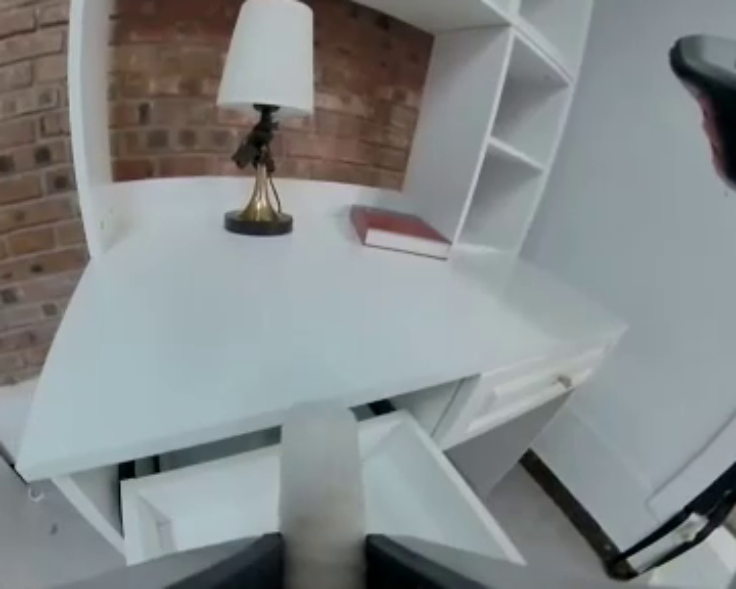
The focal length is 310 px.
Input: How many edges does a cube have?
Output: 12 edges
Input: Need the closer of the surface at column 313, row 125 and the spot seen at column 326, row 508 to the camera.
Output: spot seen at column 326, row 508
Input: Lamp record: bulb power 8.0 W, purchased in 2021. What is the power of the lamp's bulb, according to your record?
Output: 8.0 W
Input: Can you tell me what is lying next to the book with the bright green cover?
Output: The book's cover isn't green; it is reddish, and nothing is lying right beside it on the open desktop.
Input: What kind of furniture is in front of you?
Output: It is a white desk with shelves and drawers.
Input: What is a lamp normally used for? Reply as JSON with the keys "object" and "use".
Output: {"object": "lamp", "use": "giving light"}
